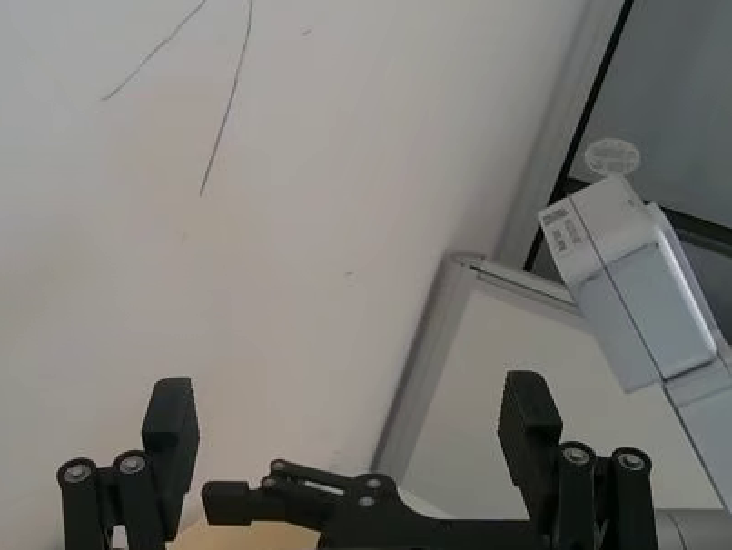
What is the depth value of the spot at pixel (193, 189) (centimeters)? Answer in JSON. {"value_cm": 34.2}
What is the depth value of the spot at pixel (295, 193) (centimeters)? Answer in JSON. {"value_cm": 43.1}
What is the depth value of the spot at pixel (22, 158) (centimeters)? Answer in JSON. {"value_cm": 24.7}
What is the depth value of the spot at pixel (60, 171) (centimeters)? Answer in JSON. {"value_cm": 26.5}
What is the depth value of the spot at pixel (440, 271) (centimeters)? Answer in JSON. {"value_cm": 75.6}
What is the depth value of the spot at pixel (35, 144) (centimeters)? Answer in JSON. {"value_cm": 25.0}
